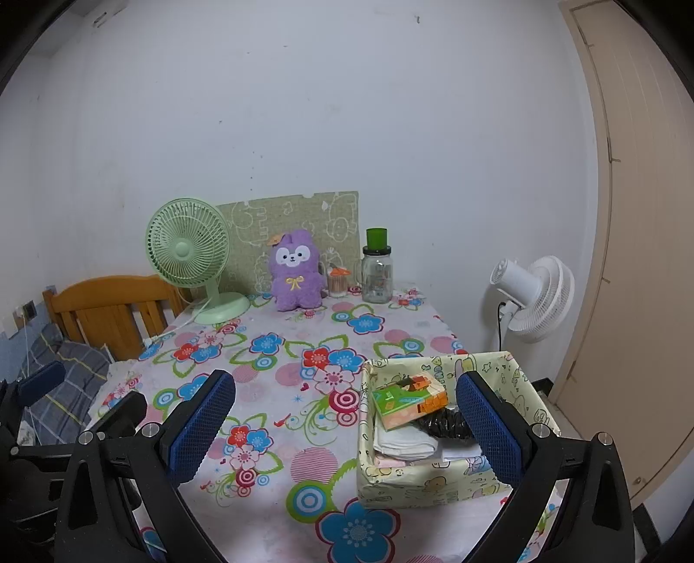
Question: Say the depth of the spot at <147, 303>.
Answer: From the viewpoint of this photo, the spot at <147, 303> is 0.743 m away.

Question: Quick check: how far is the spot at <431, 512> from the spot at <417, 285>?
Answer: The actual distance between the spot at <431, 512> and the spot at <417, 285> is close to 0.695 m.

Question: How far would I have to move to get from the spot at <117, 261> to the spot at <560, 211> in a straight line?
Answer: Measured in 3D, the distance from the spot at <117, 261> to the spot at <560, 211> is 1.669 m.

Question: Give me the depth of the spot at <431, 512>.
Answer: The spot at <431, 512> sits 0.202 m from the camera.

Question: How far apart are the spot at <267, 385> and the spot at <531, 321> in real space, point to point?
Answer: As the crow flies, the spot at <267, 385> to the spot at <531, 321> is 0.714 m.

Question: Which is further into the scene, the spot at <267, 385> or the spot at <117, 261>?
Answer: Of the spot at <267, 385> and the spot at <117, 261>, the one sitting further away is the spot at <117, 261>.

